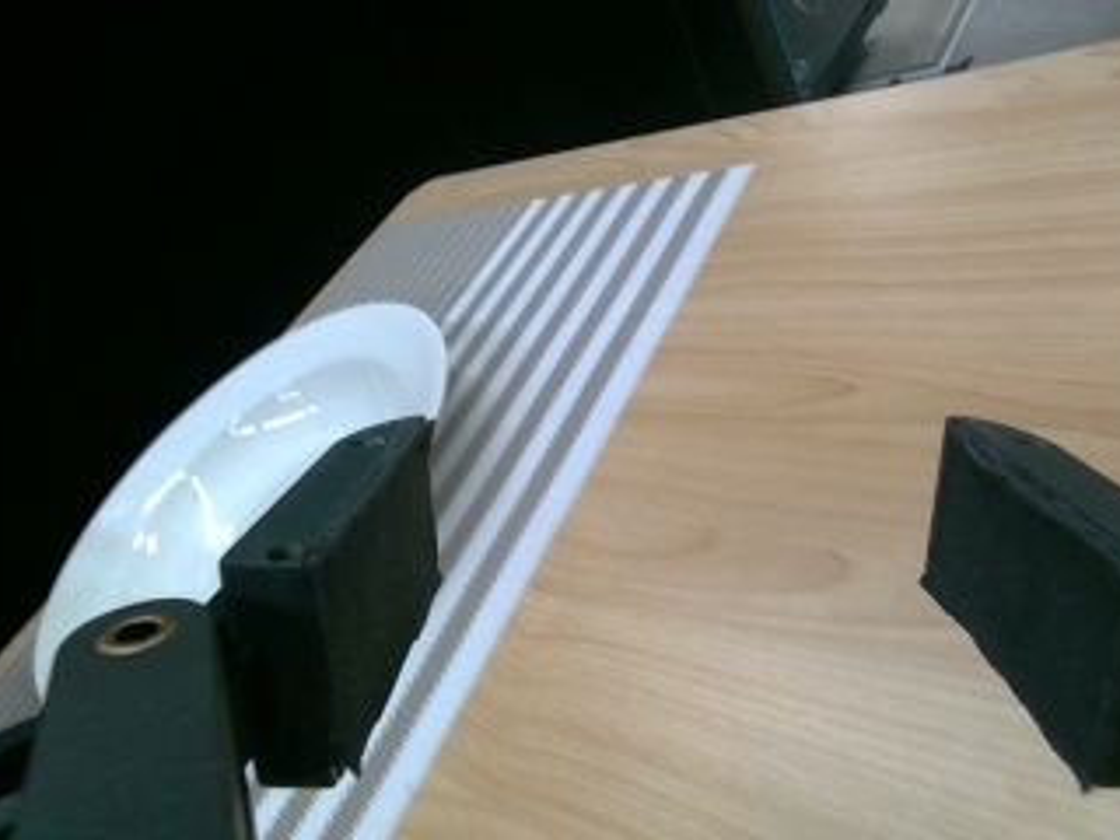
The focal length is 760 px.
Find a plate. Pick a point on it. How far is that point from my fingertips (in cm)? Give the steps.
Where the fingertips would meet: at (681, 477), depth ≈ 11.2 cm
Plate: at (348, 376), depth ≈ 36.8 cm
Ahead = object depth - fingertip depth = 36.8 - 11.2 = 25.6 cm
Right of the fingertips ≈ -14.1 cm
Down from the fingertips ≈ -3.0 cm
Distance = sqrt(ahead^2 + right^2 + down^2) = sqrt(25.6^2 + (-14.1)^2 + (-3.0)^2) = 29.4 cm
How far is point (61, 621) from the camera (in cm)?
32.7
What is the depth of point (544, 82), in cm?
130.6
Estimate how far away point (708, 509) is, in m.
0.24
